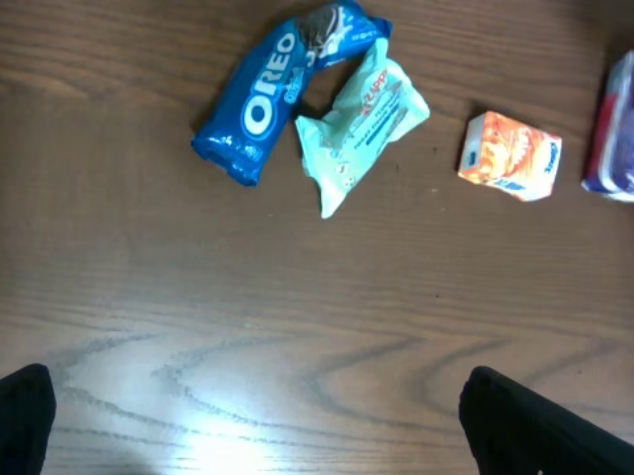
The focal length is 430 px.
[request] 500 millimetres forward along the gripper axis — would that still leave it short of the packet @ (511, 152)? (Y/N)
[reply] N
[request] Where is the snack @ (379, 107) relative to my fingertips, in my own frame?
[reply] 91 millimetres to the right, 20 millimetres up and 253 millimetres forward.
[request] Sideways move to line up with the packet @ (511, 152), please.
[reply] Just about 207 millimetres to the right.
